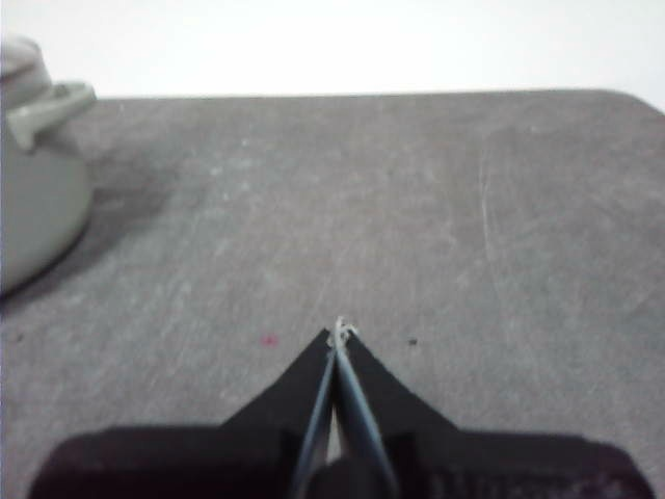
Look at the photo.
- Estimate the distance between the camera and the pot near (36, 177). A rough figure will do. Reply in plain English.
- Estimated at 32 cm.
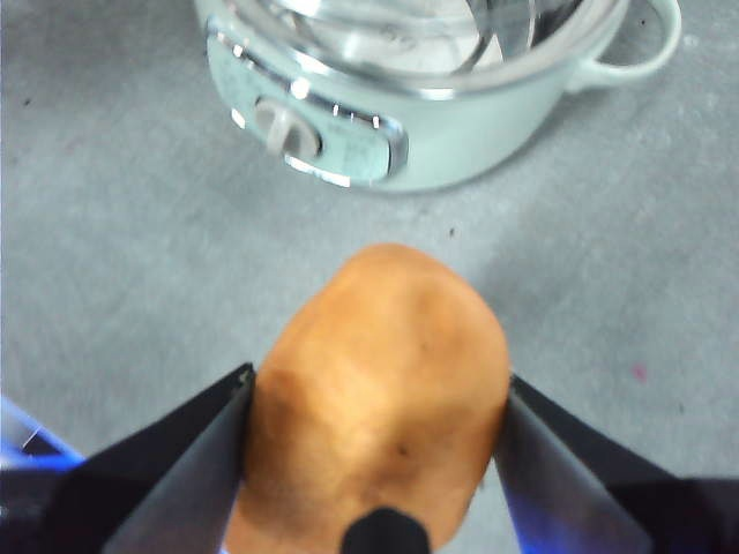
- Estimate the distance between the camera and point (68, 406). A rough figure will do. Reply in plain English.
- Estimated at 32 cm.
